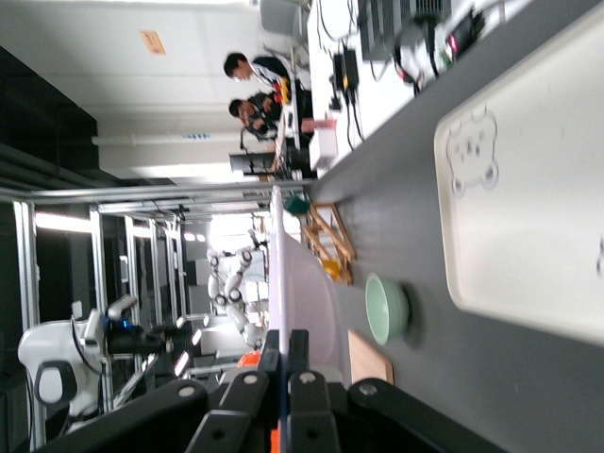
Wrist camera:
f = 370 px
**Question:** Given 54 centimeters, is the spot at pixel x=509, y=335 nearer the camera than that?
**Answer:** Yes

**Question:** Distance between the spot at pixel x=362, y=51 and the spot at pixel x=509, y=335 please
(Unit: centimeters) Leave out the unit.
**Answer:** 58.3

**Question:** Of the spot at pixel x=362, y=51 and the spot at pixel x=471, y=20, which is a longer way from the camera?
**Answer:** spot at pixel x=362, y=51

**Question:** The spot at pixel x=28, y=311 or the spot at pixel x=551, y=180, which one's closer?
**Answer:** spot at pixel x=551, y=180

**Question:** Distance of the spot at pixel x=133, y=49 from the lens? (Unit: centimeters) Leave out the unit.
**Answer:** 372.5

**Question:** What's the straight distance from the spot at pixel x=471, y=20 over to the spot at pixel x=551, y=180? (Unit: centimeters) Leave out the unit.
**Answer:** 24.4

